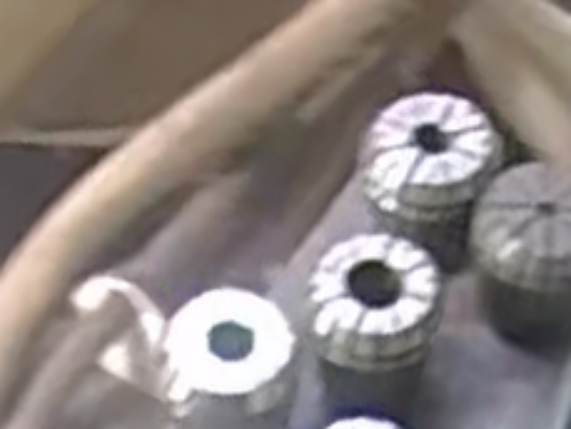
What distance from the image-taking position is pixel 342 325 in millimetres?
417

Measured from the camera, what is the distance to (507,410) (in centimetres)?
44.3

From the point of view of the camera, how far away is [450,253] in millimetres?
451

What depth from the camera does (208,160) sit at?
71.8 centimetres

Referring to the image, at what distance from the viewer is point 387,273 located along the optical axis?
423 mm

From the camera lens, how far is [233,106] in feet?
2.35

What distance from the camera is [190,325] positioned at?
0.41 meters

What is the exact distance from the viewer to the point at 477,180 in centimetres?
43.7

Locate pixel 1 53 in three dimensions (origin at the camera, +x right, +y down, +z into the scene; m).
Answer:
(-0.120, -0.068, 0.807)

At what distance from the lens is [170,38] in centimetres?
90.5

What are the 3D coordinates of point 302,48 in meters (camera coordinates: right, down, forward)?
(0.007, -0.062, 0.716)
